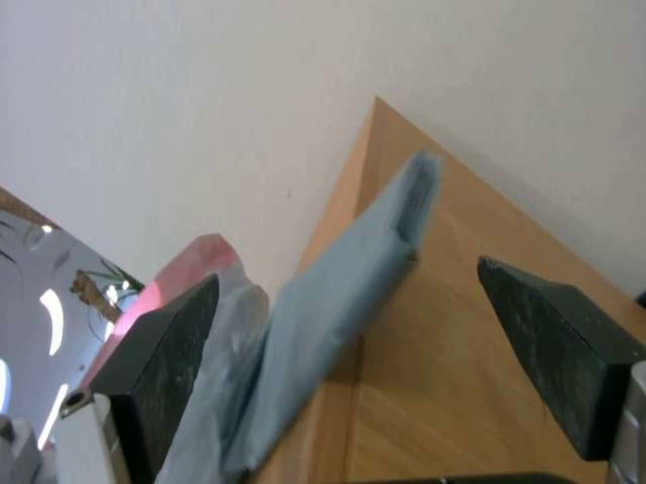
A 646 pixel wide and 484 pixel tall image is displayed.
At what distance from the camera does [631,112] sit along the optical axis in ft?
1.202

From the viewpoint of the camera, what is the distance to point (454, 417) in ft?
0.437

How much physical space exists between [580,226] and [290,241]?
39.3 cm

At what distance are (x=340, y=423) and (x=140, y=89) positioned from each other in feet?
1.541

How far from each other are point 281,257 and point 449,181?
274 millimetres

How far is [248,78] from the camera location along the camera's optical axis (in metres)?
0.416

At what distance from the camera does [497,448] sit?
13.4 cm

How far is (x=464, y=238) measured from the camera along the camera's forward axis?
0.251 m

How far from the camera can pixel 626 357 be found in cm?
7.5

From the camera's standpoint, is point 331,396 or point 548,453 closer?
point 331,396

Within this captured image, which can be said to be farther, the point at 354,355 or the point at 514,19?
the point at 514,19

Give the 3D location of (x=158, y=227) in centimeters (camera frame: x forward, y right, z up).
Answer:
(53.3, -26.8, 2.0)

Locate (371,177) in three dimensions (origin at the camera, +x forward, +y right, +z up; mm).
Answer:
(246, 36, 38)

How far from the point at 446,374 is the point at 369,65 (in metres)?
0.315

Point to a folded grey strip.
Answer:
[350, 296]

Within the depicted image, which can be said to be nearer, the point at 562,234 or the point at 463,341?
the point at 463,341

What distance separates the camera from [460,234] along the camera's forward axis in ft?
0.832

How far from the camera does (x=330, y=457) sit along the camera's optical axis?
102 millimetres
